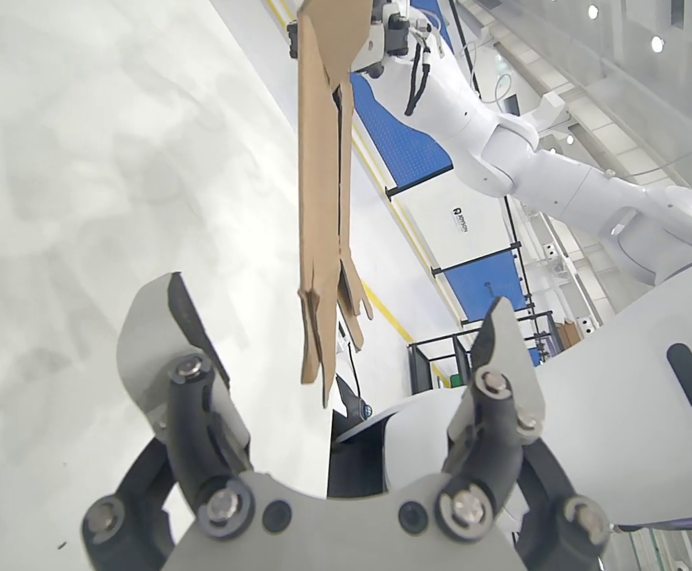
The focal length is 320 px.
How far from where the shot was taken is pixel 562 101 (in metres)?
4.63

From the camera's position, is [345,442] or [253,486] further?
[345,442]

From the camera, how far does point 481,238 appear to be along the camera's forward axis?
144.84 inches

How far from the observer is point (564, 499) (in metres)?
0.07

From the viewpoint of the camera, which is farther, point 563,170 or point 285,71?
point 285,71

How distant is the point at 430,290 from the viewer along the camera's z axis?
3822 millimetres

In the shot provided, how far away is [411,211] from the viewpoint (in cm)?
364.4

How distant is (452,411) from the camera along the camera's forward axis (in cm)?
50.4

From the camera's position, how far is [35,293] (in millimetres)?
188

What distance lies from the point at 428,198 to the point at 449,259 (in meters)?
0.86

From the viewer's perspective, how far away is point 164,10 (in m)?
0.37

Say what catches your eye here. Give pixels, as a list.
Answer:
- carton (320, 201)

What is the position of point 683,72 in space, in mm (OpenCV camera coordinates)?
(3583, -2270, 3016)

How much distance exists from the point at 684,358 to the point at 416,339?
2.57 m

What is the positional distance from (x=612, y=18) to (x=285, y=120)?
537.4 cm

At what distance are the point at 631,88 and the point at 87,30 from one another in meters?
5.66

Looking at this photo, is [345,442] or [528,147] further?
[345,442]

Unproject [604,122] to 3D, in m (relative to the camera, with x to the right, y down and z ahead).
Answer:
(3.738, -2.364, 4.391)
